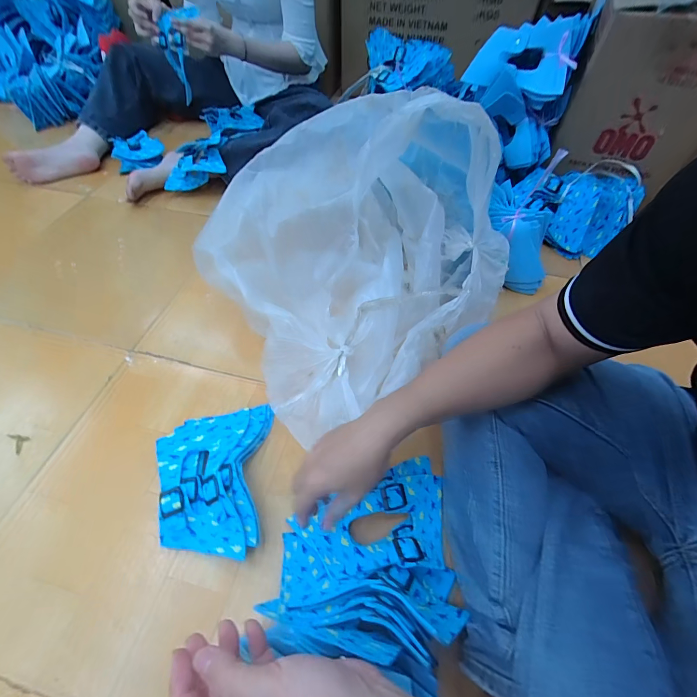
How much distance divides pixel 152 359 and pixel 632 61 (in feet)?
3.361

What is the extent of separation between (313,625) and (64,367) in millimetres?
569

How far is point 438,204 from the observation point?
49.7 centimetres

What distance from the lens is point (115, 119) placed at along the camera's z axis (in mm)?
1051

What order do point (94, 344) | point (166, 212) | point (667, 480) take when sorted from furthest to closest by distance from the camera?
1. point (166, 212)
2. point (94, 344)
3. point (667, 480)

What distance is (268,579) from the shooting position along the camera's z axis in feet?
1.350

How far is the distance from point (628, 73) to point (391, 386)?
768mm

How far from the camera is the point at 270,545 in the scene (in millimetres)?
433

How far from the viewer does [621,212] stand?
729mm

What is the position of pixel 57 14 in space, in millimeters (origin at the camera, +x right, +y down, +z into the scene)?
(-988, -1132, 1176)

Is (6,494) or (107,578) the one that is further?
(6,494)

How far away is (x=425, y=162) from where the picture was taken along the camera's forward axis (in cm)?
64.4

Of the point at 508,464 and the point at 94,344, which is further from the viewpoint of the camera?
the point at 94,344

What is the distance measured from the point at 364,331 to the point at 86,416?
453 mm

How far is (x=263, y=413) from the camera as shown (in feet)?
1.729

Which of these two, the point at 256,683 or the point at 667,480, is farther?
the point at 667,480

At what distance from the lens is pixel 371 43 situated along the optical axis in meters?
0.892

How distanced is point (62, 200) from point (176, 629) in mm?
1010

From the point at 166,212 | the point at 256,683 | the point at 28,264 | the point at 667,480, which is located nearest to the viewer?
the point at 256,683

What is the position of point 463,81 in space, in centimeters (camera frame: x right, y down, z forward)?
(25.0, -58.0, 75.4)

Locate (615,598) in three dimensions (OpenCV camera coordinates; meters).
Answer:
(0.243, 0.228, 0.316)

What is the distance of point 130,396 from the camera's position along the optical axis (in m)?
0.555

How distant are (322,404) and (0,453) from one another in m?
0.466
